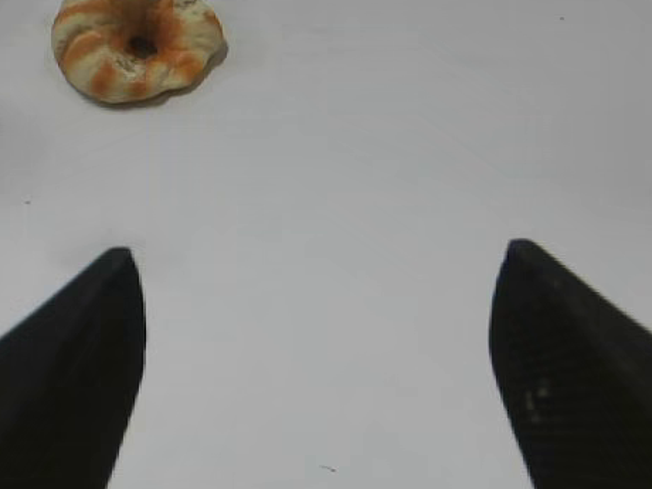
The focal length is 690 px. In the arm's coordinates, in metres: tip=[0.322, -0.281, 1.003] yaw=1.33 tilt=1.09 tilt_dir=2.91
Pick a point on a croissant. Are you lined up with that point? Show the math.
Croissant: at (136, 29)
Going straight down, the gripper lands: below the picture
Offset right in the picture ≈ -0.109 m
Offset up in the picture ≈ 0.268 m
Picture right, in the arm's axes = (cos(yaw), sin(yaw)) = (cos(1.33), sin(1.33)) = (0.238, 0.971)
Picture up, in the arm's axes = (-sin(yaw), cos(yaw)) = (-0.971, 0.238)
Move = offset right * picture right + offset up * picture up = -0.109 * (0.238, 0.971) + 0.268 * (-0.971, 0.238) = (-0.286, -0.042) m
Target = tip + move = (0.322, -0.281) + (-0.286, -0.042) = (0.036, -0.323) m
Length of the move = sqrt((-0.286)^2 + (-0.042)^2) = 0.289 m
Lined up (within 0.02 m)? 0.289 >= 0.02, so no
